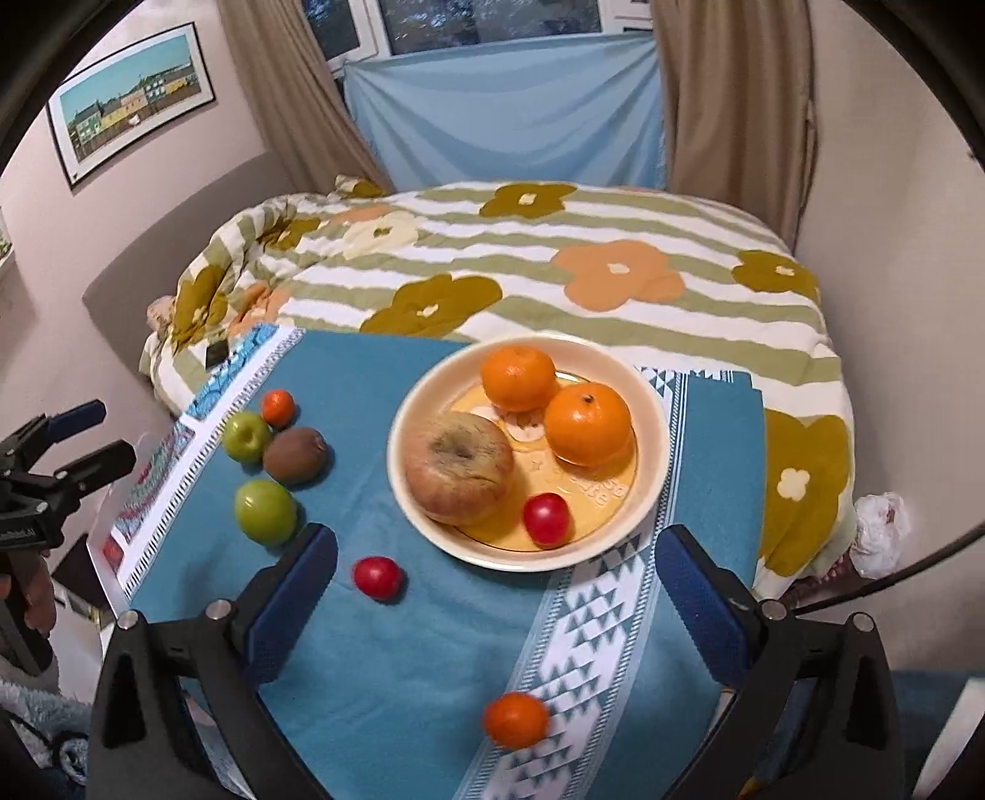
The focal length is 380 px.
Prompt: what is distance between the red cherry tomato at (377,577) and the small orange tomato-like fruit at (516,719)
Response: ~12.5 cm

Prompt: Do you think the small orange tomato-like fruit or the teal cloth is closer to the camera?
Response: The small orange tomato-like fruit

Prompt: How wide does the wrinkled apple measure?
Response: ~6.7 cm

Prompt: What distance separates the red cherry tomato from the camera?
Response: ~22.2 cm

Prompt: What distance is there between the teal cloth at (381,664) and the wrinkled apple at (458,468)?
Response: ~14.6 cm

